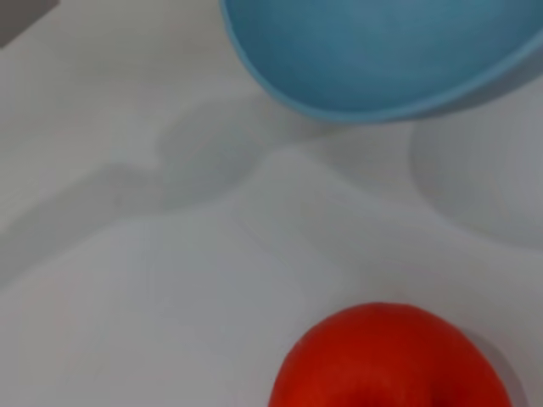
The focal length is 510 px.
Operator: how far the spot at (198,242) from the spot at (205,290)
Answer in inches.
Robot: 1.1 in
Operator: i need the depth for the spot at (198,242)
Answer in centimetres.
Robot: 28.3 cm
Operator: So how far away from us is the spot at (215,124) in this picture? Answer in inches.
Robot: 12.4 in
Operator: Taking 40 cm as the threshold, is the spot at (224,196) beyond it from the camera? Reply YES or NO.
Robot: NO
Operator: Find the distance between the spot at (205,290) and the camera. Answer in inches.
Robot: 10.5 in
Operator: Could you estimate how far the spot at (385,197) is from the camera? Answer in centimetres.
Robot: 25.5 cm
